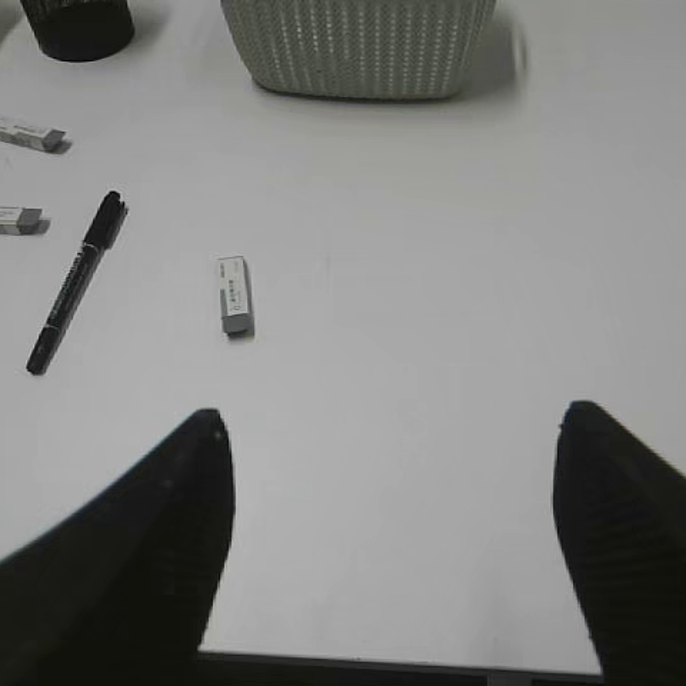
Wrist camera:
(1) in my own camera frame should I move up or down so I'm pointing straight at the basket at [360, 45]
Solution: To be aimed dead at the basket at [360, 45], I should move in my camera view up.
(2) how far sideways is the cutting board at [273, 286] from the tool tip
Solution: I don't see a cutting board.
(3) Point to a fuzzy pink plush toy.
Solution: The camera can't see the fuzzy pink plush toy from here.
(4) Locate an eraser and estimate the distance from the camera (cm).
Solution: [233, 295], 41.1 centimetres
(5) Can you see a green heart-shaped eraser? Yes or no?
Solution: No.
